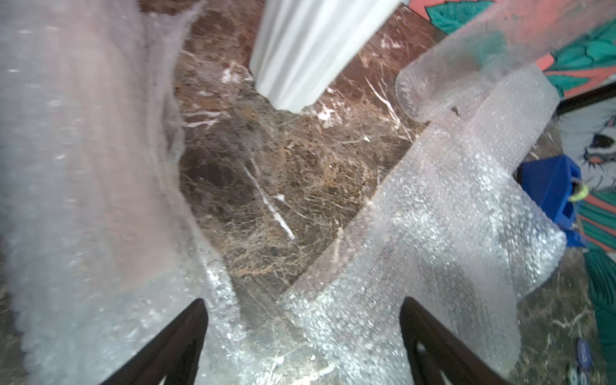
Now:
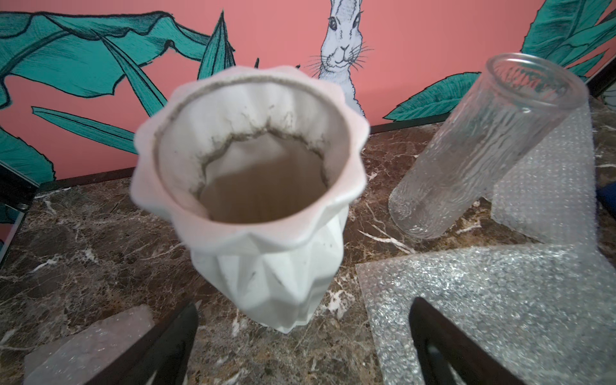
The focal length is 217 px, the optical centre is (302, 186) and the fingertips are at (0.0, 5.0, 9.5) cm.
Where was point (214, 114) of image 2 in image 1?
out of view
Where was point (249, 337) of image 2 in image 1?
[238, 92]
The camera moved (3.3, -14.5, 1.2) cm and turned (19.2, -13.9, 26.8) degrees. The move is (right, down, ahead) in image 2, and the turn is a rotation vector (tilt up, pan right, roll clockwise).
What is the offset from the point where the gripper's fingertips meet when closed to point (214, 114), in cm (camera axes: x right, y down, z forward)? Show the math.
Match in image 1: out of view, so can't triangulate
Estimated depth ≈ 8.5 cm
Right of the camera = (x - centre x) · depth / focal length = (214 - 302) · 8.5 / 217 = -3.4 cm
Down from the camera = (y - centre y) · depth / focal length = (114 - 186) · 8.5 / 217 = -2.8 cm
From the fingertips = (right, down, depth) - fingertips = (-3.4, -2.8, 8.5) - (0.0, 5.0, 9.5) = (-3.4, -7.8, -1.0) cm
Between the fingers? no
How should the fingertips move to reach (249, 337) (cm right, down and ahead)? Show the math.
Match in image 1: (238, 92)
Lens distortion: small, but non-square pixels can throw off triangulation
Estimated depth ≈ 24.0 cm
Right of the camera ≈ -5.9 cm
Down from the camera ≈ 15.7 cm
From the fingertips = (right, down, depth) - fingertips = (-5.9, 15.7, 24.0) - (0.0, 5.0, 9.5) = (-5.9, 10.7, 14.5) cm
Between the fingers? no
